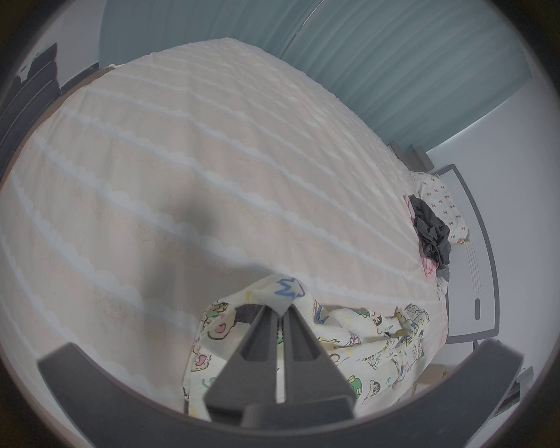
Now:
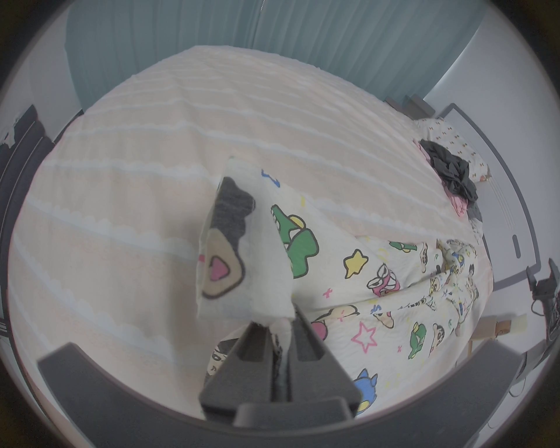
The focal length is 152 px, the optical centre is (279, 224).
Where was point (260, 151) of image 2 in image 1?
[253, 211]
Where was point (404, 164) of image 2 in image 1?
[387, 226]
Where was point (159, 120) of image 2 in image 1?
[157, 138]
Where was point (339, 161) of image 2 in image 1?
[326, 228]
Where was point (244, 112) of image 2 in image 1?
[249, 152]
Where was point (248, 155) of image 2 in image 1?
[240, 215]
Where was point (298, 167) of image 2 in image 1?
[286, 235]
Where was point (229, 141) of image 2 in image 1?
[225, 191]
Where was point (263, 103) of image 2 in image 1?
[271, 142]
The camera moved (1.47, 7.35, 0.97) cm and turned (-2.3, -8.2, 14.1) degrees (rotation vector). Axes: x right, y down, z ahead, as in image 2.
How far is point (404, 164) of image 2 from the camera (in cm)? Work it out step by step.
Same point in image 1: (387, 226)
Lens distortion: too large to triangulate
Depth ≈ 32.2 cm
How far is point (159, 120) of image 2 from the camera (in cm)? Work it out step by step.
Same point in image 1: (157, 138)
Lens distortion: too large to triangulate
Depth ≈ 16.1 cm
